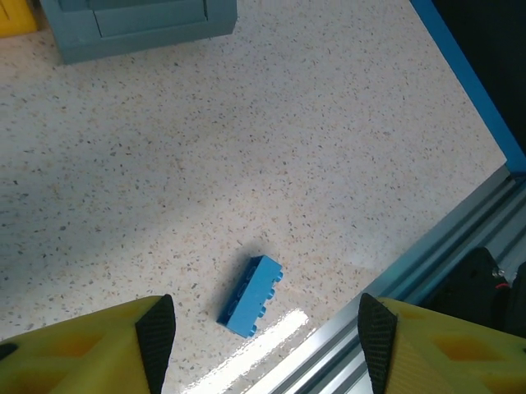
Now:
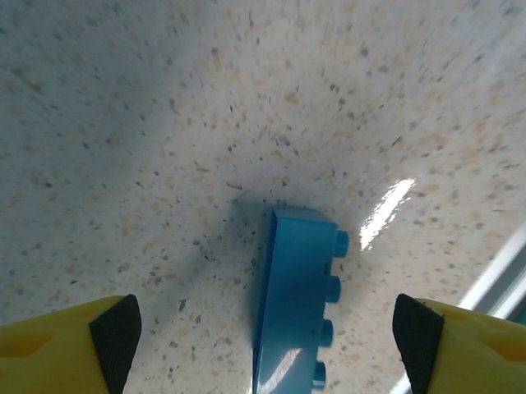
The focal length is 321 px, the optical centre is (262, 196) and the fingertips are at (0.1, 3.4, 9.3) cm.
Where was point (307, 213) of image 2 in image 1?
[268, 262]
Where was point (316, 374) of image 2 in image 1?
[252, 328]
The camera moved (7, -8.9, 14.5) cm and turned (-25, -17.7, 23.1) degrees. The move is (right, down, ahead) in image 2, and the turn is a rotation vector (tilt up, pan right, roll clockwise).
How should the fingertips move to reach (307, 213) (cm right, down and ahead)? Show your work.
Same point in image 1: (268, 262)
Lens distortion: small
Without the rotation = (268, 262) rotated by (25, 17.7, -23.1) degrees = (369, 92)
Parallax in y = 92 - 213 = -121 px
Pixels from centre = 92 - 196 = -104 px
Depth = (focal length * move down - pixels from centre * move ahead) / parallax = (321 * (-8.9) - (-104) * 14.5) / (-121) = (-2856.9 - (-1508)) / (-121) = -1348.9 / (-121) = 11.1 cm
Right of the camera = (x - centre x) * depth / focal length = (307 - 262) * 11.1 / 321 = 1.6 cm
Down from the camera = (y - centre y) * depth / focal length = (213 - 196) * 11.1 / 321 = 0.6 cm
Offset = (right, down, depth) - fingertips = (1.6, 0.6, 11.1) - (0.1, 3.4, 9.3) = (1.5, -2.8, 1.8) cm
Would the fingertips close on that exact spot? no
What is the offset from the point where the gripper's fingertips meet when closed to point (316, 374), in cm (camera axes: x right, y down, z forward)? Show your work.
Same point in image 1: (252, 328)
Lens distortion: small
Without the rotation = (252, 328) rotated by (25, 17.7, -23.1) degrees = (374, 160)
Parallax in y = 160 - 374 = -214 px
Pixels from centre = 160 - 196 = -36 px
Depth = (focal length * move down - pixels from centre * move ahead) / parallax = (321 * (-8.9) - (-36) * 14.5) / (-214) = (-2856.9 - (-522)) / (-214) = -2334.9 / (-214) = 10.9 cm
Right of the camera = (x - centre x) * depth / focal length = (316 - 262) * 10.9 / 321 = 1.8 cm
Down from the camera = (y - centre y) * depth / focal length = (374 - 196) * 10.9 / 321 = 6.0 cm
Offset = (right, down, depth) - fingertips = (1.8, 6.0, 10.9) - (0.1, 3.4, 9.3) = (1.7, 2.6, 1.6) cm
Would the fingertips close on that exact spot? no
